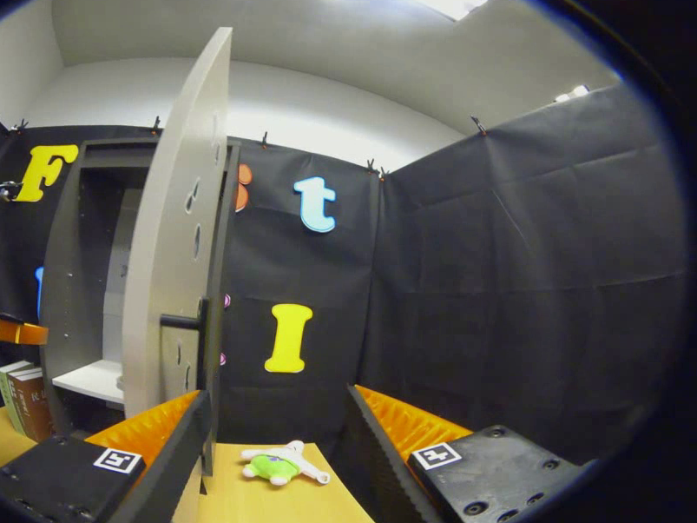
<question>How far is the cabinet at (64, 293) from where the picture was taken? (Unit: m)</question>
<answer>about 0.330m</answer>
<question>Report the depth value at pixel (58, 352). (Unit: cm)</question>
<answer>about 29.3cm</answer>
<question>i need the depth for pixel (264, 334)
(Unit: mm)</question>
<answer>about 969mm</answer>
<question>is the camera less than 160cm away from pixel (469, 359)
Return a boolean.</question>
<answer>true</answer>
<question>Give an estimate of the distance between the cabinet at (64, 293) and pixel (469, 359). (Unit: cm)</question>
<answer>about 110.4cm</answer>
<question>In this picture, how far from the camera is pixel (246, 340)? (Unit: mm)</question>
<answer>about 933mm</answer>
